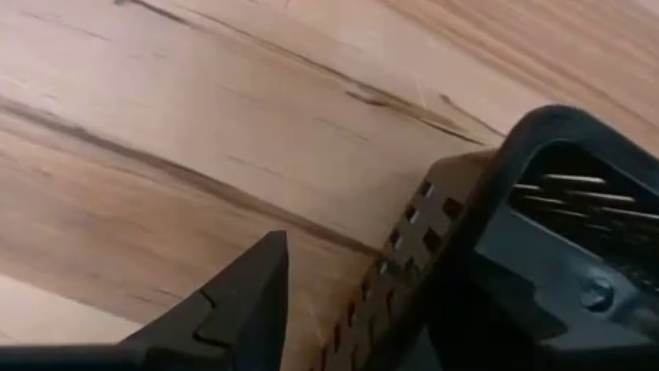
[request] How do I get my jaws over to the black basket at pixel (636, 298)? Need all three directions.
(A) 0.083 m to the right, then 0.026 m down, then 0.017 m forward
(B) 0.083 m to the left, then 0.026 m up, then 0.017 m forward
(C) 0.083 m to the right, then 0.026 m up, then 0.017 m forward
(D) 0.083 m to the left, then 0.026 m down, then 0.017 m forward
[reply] (A)
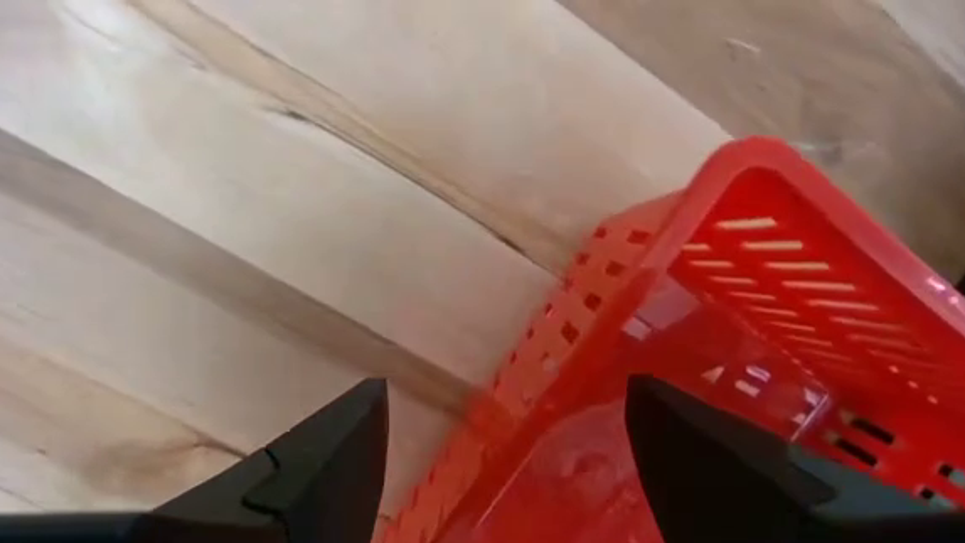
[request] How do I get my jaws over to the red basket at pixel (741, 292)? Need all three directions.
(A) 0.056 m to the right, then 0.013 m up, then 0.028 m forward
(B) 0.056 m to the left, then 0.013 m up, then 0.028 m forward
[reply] (A)
